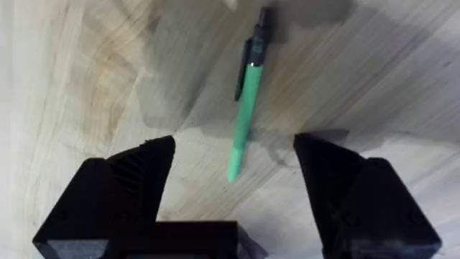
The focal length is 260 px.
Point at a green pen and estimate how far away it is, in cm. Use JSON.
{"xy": [256, 44], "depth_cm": 15.6}
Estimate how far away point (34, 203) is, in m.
0.33
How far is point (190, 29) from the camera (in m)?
0.17
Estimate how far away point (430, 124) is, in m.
0.17
